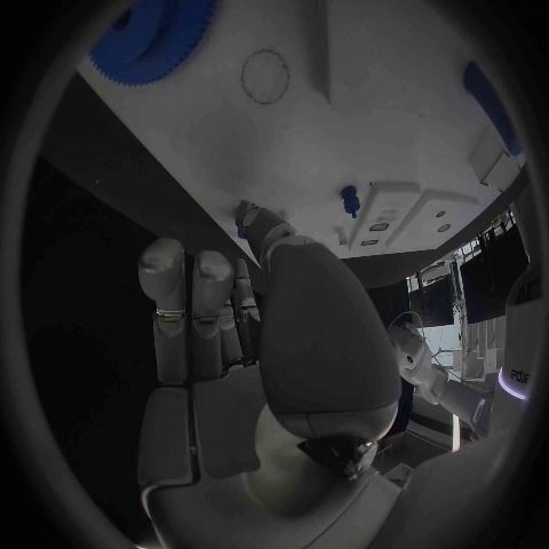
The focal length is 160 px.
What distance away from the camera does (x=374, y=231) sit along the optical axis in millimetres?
164

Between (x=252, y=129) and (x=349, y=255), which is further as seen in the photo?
(x=349, y=255)

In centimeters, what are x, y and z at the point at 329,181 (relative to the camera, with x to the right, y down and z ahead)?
(4.9, -6.2, 11.3)

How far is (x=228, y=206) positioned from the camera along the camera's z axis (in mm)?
140

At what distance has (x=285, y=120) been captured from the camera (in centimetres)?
7.1

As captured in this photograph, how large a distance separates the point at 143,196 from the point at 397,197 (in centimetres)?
24.5

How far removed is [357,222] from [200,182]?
0.169 metres

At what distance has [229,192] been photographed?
124mm

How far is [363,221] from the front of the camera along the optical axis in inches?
5.82

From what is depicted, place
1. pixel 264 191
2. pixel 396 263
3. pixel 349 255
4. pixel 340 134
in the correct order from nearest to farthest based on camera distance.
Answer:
pixel 340 134 → pixel 264 191 → pixel 349 255 → pixel 396 263

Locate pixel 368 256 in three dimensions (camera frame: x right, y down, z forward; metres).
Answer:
(0.195, -0.028, 0.267)

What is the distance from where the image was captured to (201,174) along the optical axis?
0.102m

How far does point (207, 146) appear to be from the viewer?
83mm

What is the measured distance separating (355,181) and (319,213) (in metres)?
0.049

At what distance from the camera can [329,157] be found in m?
0.092

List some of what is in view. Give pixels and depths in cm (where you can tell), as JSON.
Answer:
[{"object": "small blue peg", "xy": [350, 203], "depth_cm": 11.5}, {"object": "blue gear", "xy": [154, 44]}]

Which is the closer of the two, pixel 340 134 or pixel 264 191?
pixel 340 134
